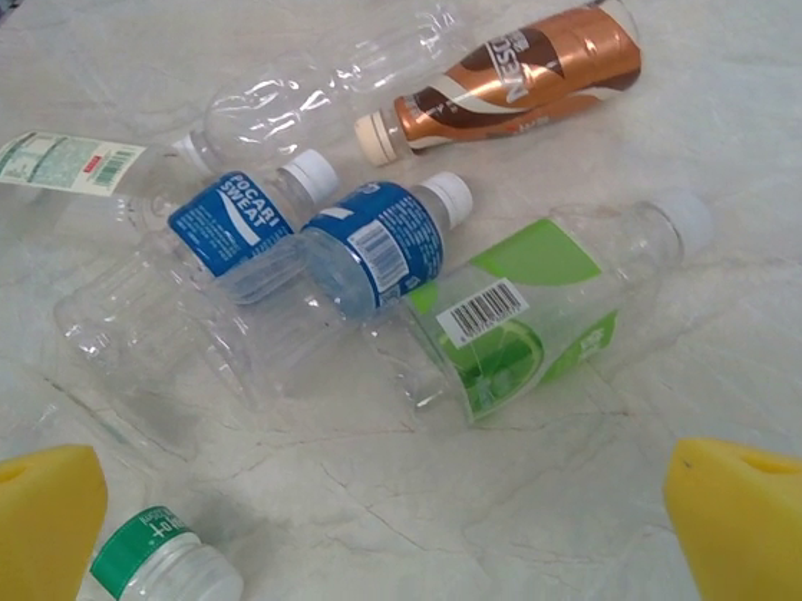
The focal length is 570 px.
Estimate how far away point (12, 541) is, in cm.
7.2
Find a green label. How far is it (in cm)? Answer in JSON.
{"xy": [152, 528], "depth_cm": 22.3}
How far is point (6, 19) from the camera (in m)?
0.607
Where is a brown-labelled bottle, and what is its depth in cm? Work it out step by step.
Position in the image: (547, 71)
Opposite edges: (358, 140), (637, 37)
Size in the image = √((637 − 358)² + (140 − 37)²) = 297 px
Physical size ≈ 16.3 cm
Depth = focal length × physical size ÷ size in the image = 570 × 16.3 ÷ 297 = 31.3 cm
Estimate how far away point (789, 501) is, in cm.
6.8
